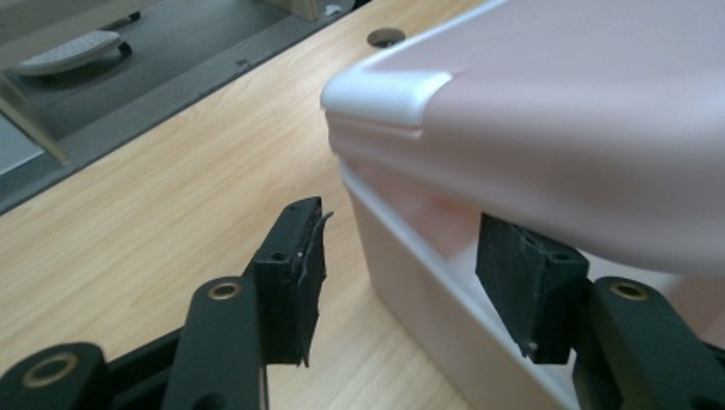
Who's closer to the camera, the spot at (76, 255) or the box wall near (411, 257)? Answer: box wall near (411, 257)
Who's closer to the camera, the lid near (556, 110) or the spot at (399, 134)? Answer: lid near (556, 110)
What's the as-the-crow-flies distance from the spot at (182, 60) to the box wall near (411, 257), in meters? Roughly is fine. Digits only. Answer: 1.77
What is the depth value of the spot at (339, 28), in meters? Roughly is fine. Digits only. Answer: 0.49
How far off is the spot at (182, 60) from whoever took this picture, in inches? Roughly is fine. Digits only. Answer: 63
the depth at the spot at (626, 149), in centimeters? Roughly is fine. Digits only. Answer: 6
